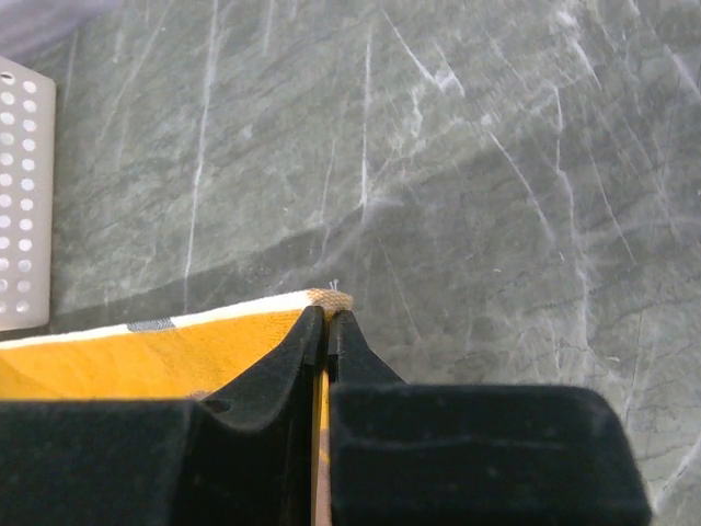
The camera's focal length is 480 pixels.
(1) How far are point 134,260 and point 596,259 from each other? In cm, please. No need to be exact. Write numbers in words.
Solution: Twenty-eight centimetres
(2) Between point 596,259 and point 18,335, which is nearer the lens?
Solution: Point 596,259
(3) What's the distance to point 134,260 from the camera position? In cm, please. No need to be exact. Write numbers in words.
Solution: Thirty-two centimetres
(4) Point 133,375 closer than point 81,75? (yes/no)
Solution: Yes
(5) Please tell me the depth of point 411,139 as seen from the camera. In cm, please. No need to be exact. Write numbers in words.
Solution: Twenty-four centimetres
